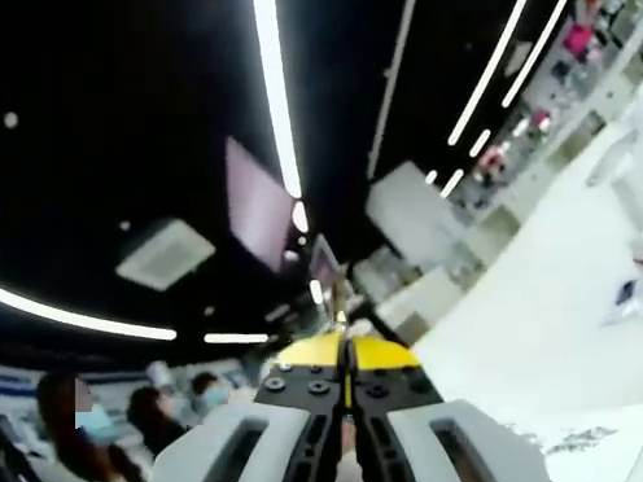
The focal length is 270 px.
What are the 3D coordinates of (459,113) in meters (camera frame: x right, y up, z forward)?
(2.427, 2.256, 4.064)

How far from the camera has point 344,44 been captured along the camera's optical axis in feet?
7.144

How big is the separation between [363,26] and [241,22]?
126.0cm

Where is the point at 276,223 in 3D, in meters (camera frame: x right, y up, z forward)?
(-0.161, 0.061, 0.983)

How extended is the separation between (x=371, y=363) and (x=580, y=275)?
306 mm

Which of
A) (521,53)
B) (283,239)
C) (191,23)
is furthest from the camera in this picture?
(521,53)

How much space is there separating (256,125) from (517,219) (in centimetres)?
289.0

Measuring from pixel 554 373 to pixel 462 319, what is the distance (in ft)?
1.227

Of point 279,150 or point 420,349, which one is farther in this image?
point 279,150

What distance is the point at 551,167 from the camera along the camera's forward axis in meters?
1.803

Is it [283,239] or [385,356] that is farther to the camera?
[283,239]

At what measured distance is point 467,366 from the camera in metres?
0.297

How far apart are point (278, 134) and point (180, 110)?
3.052 ft

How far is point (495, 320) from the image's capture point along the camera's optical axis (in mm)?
345

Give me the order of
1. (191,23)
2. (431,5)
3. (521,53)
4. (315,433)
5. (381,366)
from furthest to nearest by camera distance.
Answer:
(521,53), (431,5), (191,23), (381,366), (315,433)

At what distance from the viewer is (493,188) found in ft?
12.966

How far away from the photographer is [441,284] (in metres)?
2.041

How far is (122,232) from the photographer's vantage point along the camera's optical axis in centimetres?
223.5

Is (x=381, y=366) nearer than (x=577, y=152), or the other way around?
(x=381, y=366)

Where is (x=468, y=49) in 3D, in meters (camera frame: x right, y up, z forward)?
(2.106, 2.794, 2.883)

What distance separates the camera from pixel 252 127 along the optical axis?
2.447 m

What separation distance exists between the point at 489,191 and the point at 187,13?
188.05 inches

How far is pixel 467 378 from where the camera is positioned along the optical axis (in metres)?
0.267
